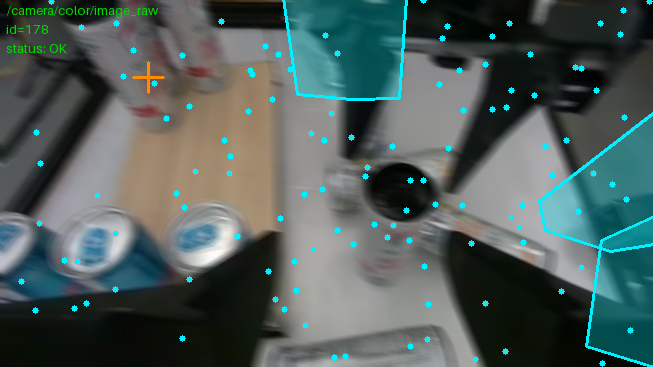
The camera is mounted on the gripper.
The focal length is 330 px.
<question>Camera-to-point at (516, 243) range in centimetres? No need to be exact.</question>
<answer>33</answer>
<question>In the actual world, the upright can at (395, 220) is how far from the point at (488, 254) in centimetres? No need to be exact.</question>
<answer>16</answer>
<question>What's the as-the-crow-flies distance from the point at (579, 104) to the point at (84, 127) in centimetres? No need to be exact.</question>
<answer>96</answer>
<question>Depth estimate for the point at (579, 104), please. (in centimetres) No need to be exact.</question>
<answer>73</answer>
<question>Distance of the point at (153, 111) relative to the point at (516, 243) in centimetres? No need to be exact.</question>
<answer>44</answer>
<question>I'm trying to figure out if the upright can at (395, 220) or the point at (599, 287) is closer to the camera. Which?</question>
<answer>upright can at (395, 220)</answer>
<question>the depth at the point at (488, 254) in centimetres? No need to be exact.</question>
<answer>8</answer>
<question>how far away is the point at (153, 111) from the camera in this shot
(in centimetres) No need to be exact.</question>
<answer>41</answer>
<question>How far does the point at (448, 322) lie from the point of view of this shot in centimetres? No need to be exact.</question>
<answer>35</answer>
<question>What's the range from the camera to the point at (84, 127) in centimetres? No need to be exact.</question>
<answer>50</answer>
